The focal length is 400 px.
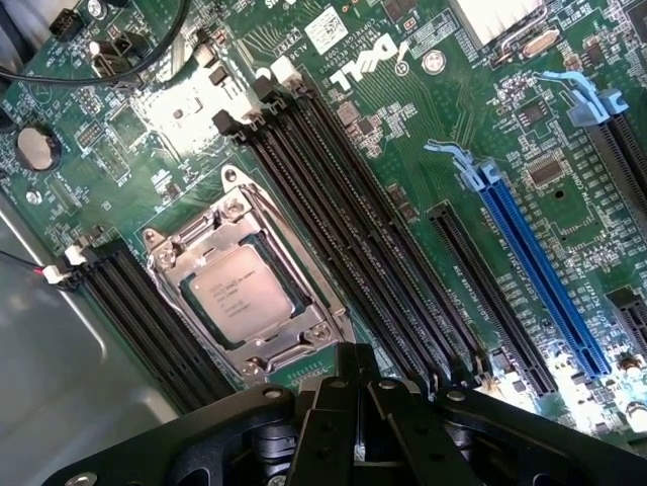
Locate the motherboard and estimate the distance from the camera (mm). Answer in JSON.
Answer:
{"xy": [425, 132], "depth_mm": 152}

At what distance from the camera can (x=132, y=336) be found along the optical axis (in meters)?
0.218

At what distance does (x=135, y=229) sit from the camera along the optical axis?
0.657 ft

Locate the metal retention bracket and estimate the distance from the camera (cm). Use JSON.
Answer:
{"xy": [207, 238], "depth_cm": 18.3}

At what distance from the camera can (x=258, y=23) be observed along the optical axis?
15.5 centimetres

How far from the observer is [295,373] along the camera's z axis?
20.3 cm

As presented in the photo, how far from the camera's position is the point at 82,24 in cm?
17.2

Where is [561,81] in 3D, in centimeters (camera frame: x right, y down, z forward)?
(8.3, -5.7, 13.6)

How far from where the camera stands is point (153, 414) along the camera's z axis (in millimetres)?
229

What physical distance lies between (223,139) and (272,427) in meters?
0.122

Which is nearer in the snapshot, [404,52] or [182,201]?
[404,52]

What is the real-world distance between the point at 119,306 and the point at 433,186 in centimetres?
17.3

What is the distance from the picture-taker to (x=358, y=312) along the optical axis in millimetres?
183

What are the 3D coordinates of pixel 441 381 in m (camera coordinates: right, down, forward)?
(0.053, 0.059, 0.177)

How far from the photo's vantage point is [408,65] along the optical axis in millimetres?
146

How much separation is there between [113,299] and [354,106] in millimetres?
161

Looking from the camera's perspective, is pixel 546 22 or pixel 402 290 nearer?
pixel 546 22

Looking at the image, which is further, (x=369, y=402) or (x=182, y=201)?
(x=182, y=201)

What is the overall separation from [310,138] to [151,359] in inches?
6.03
